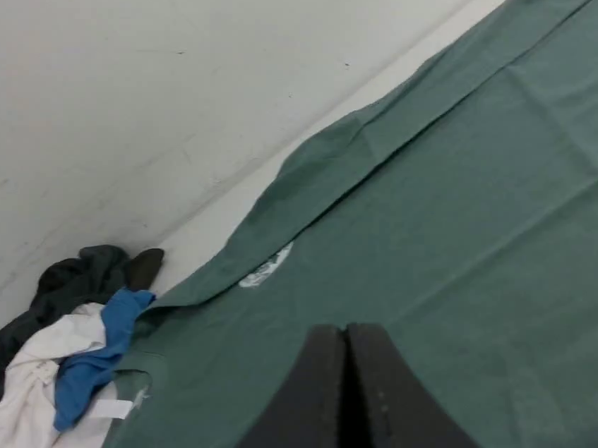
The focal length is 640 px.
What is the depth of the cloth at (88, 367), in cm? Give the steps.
Real span ≈ 17.2 cm
Endpoints: (55, 412), (147, 290)
Span in pixels = sqrt((147 - 55)^2 + (412 - 290)^2) = 153 px
Depth = focal length * real span / span in pixels = 640 * 17.2 / 153 = 71.9 cm
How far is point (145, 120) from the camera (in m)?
0.846
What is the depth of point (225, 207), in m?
0.891
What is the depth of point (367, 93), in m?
0.800
